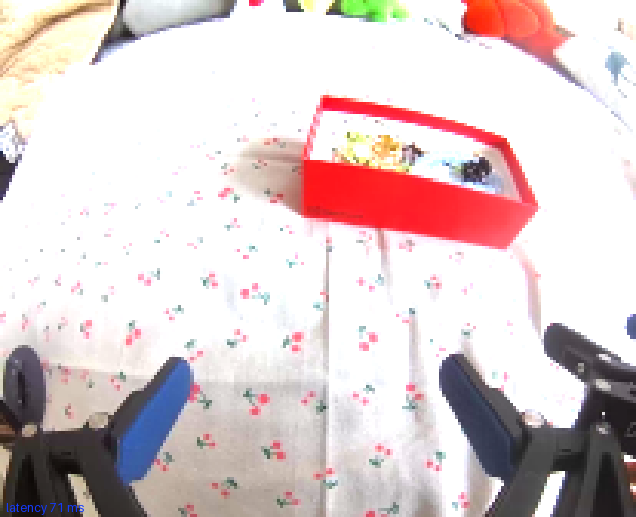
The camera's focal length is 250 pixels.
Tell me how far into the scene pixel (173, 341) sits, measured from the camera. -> 0.168 metres
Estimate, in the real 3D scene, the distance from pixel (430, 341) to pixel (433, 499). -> 0.102 metres
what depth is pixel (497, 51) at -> 0.475 metres
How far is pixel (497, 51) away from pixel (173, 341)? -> 0.858 metres
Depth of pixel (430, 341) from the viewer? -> 0.177 metres
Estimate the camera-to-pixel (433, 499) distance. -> 0.118 metres
